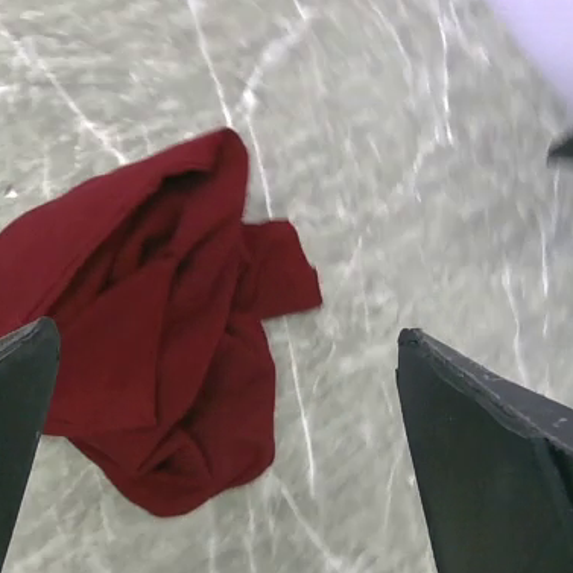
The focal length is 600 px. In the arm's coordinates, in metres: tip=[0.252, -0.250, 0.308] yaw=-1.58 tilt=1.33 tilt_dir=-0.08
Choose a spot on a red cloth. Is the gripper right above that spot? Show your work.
Red cloth: at (157, 288)
Spot straight below the gripper: (123, 456)
Offset right in the image ≈ 0.005 m
Offset up in the image ≈ 0.089 m
Image right, in the arm's axes = (cos(yaw), sin(yaw)) = (cos(-1.58), sin(-1.58)) = (-0.009, -1.000)
Image up, in the arm's axes = (-sin(yaw), cos(yaw)) = (1.000, -0.009)
Move = offset right × image right + offset up × image up = 0.005 × (-0.009, -1.000) + 0.089 × (1.000, -0.009) = (0.089, -0.006) m
Goal = tip + move = (0.252, -0.250) + (0.089, -0.006) = (0.341, -0.256) m
Length of the move = √(0.089² + (-0.006)²) = 0.089 m
Lined up (within 0.02 m)? 0.089 ≥ 0.02, so no
